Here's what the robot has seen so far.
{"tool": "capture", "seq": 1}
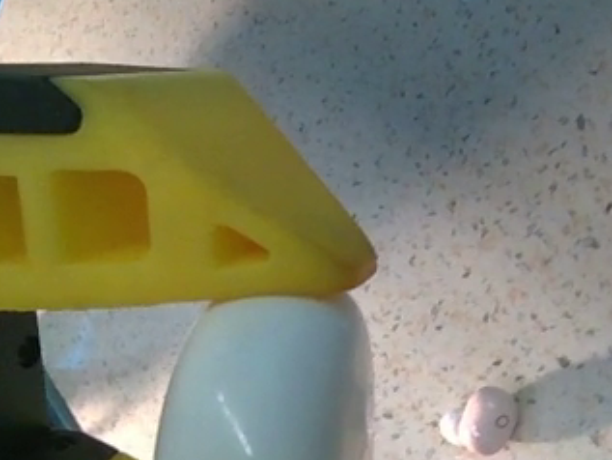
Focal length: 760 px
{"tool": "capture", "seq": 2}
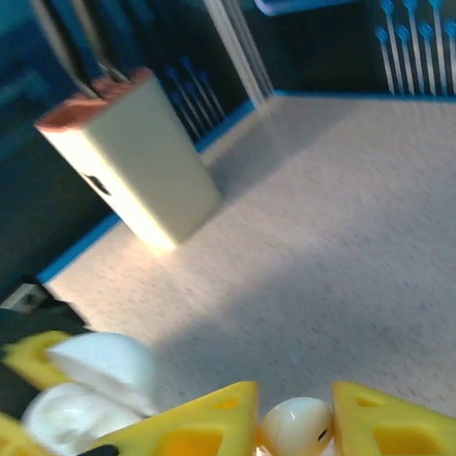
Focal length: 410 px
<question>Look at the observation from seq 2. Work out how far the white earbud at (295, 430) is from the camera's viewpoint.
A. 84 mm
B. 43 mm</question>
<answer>A</answer>
